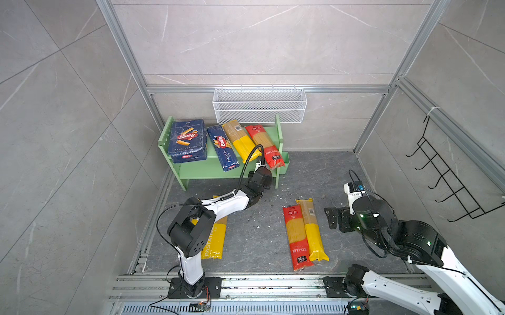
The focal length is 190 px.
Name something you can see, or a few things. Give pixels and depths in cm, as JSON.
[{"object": "black wire hook rack", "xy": [474, 210], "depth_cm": 59.1}, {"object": "white wire mesh basket", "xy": [228, 109], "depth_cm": 95.2}]
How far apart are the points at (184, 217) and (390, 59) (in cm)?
104.4
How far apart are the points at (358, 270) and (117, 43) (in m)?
1.25
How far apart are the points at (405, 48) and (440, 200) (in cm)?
63.6
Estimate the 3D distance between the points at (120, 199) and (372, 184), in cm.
128.7
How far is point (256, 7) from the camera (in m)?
0.70
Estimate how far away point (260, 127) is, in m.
0.92
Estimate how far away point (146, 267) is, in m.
0.81
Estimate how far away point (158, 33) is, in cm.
76.8
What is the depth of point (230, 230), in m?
0.90
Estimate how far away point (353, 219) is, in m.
0.54
